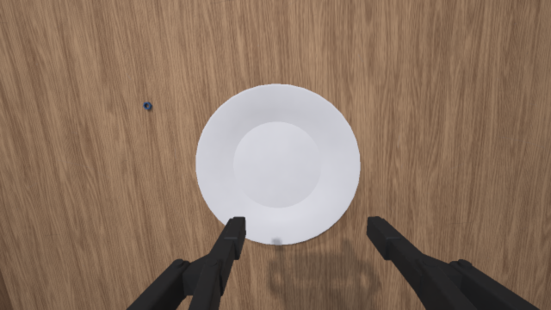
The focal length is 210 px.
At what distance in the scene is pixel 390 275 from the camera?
0.327m

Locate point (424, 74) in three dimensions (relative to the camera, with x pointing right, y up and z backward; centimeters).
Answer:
(19.5, 10.5, -27.7)

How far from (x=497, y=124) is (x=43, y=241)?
709 millimetres

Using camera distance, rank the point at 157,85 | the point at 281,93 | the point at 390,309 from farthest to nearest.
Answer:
the point at 390,309
the point at 157,85
the point at 281,93

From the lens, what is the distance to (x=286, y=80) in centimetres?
28.7

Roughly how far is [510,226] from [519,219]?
0.015 metres

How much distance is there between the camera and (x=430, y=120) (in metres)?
0.286

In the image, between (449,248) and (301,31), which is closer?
(301,31)

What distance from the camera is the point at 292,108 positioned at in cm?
28.1

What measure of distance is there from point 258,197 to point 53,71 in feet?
1.132

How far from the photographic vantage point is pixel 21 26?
29.5 cm

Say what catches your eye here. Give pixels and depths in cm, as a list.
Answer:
- nut (145, 107): 30.1 cm
- plate (278, 163): 30.3 cm

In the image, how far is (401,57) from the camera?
10.82 inches

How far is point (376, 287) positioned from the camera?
33.2 centimetres

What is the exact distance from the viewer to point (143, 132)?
0.310m

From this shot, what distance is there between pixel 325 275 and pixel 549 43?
1.397 ft

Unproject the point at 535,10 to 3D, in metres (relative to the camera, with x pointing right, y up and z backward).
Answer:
(0.316, 0.176, -0.258)

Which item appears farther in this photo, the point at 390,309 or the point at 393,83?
the point at 390,309
